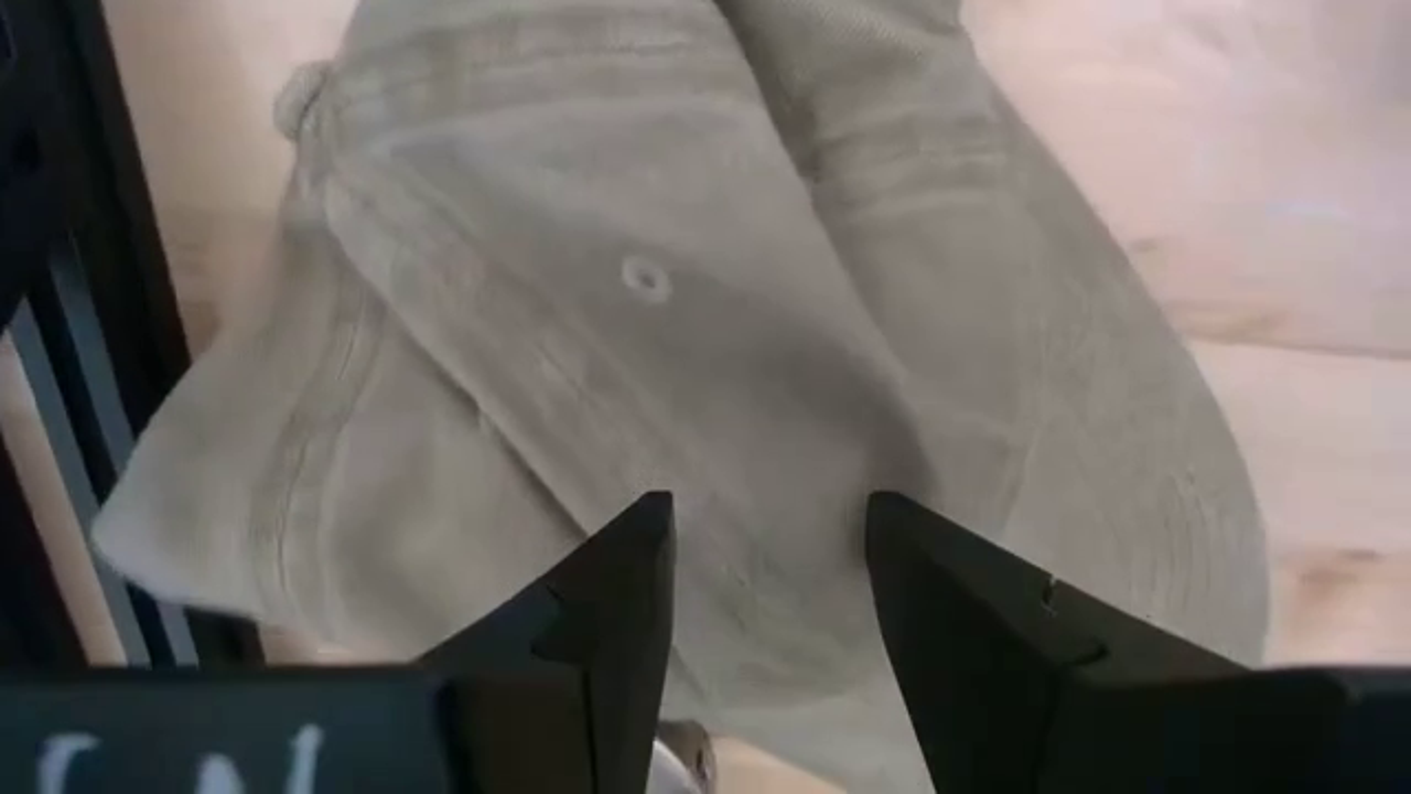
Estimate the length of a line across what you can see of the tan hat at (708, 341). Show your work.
Real span ~ 20.1 cm
Opposite edges: (280, 220), (1250, 495)
Apparent span = sqrt((1250 - 280)**2 + (495 - 220)**2) = 1008 px
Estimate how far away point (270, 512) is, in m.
0.132
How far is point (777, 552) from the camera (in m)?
0.126
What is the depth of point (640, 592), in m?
0.078
